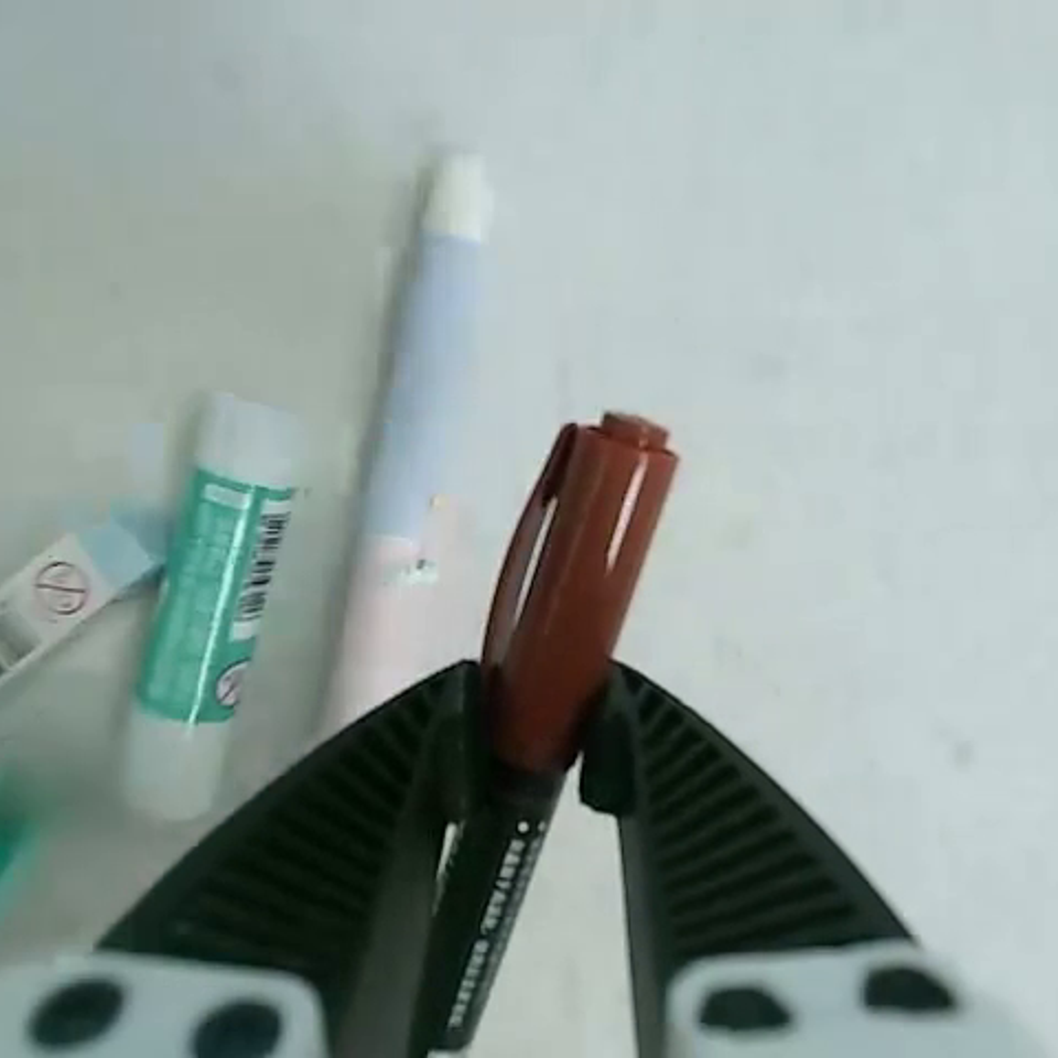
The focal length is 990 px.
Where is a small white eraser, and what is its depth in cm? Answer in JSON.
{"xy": [34, 620], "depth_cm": 20.4}
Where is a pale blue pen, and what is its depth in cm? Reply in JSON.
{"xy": [408, 441], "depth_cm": 20.4}
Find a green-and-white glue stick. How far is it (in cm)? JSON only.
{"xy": [210, 598], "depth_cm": 19.1}
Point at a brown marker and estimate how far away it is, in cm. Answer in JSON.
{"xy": [574, 554], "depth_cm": 12.5}
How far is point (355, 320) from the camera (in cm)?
20.0
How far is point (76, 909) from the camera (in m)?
0.226
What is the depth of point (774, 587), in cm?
21.8
